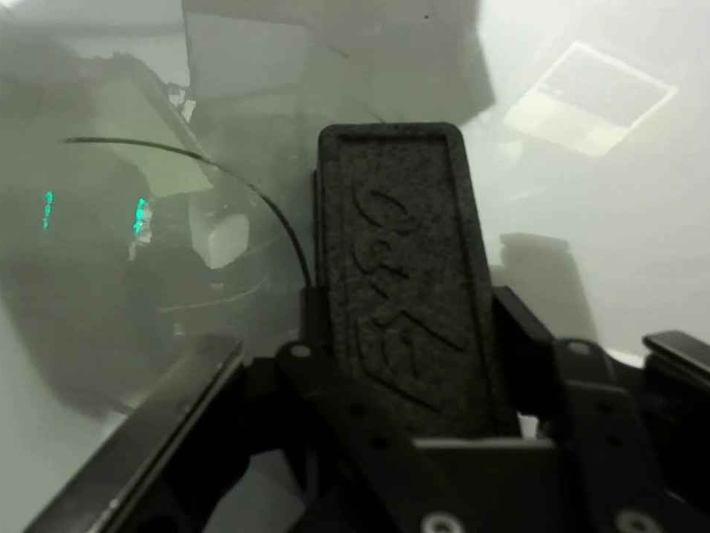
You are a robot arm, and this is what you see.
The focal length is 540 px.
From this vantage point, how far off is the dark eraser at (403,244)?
0.165 meters
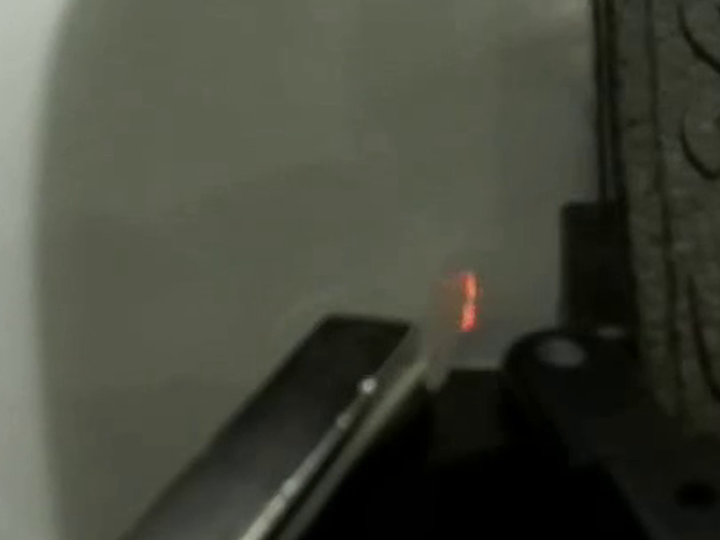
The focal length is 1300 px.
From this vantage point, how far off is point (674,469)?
0.096 meters
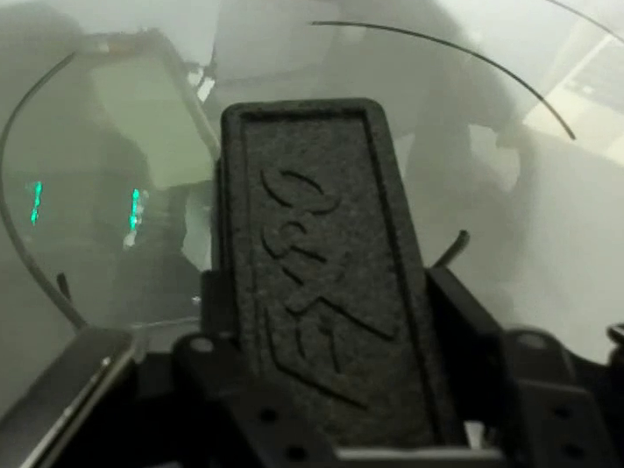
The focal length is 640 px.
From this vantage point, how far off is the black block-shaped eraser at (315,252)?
0.160 meters
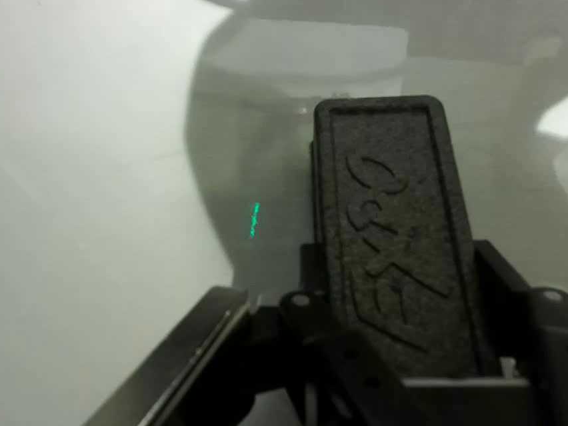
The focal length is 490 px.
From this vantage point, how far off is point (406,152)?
0.171 meters
